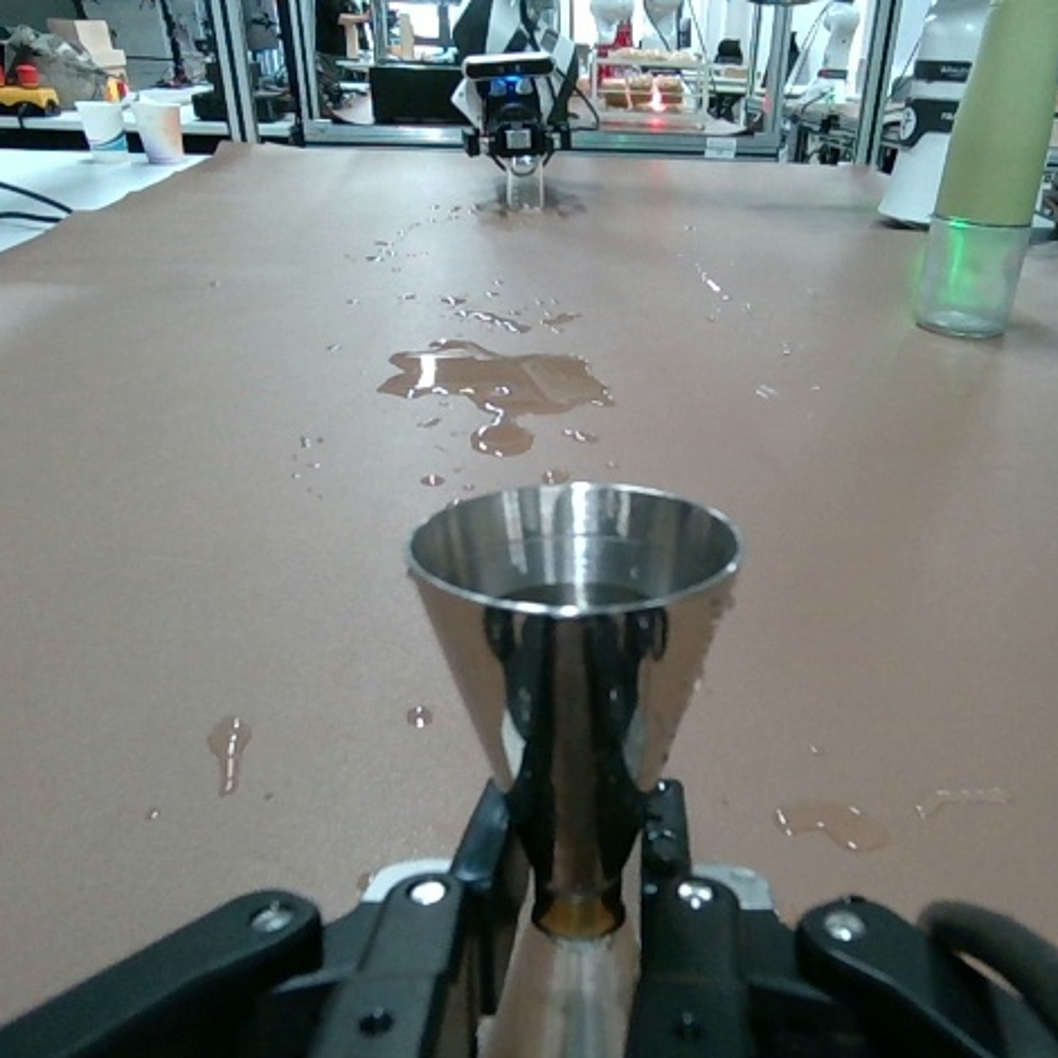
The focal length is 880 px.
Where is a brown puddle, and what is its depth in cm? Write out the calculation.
Location: (532, 383)
Opposite edges: (381, 385), (571, 411)
Span in the image = √((571 - 381)² + (411 - 385)²) = 192 px
Physical span ≈ 11.8 cm
Distance from the camera = focal length × physical span / span in the image = 880 × 11.8 / 192 = 54.1 cm
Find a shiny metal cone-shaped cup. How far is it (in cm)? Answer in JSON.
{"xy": [568, 703], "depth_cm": 10.4}
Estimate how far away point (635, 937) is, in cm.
13.3
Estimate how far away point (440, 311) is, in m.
0.667
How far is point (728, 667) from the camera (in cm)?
29.7
